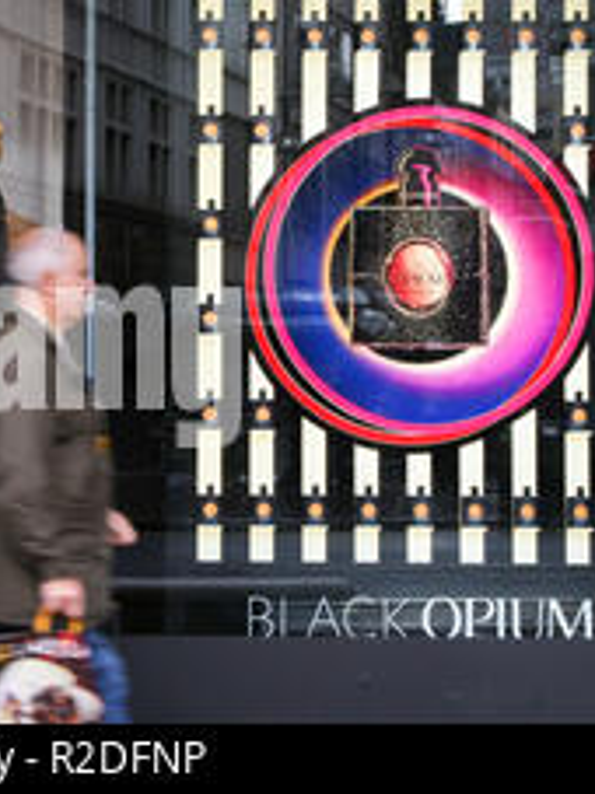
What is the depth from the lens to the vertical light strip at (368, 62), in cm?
615.6
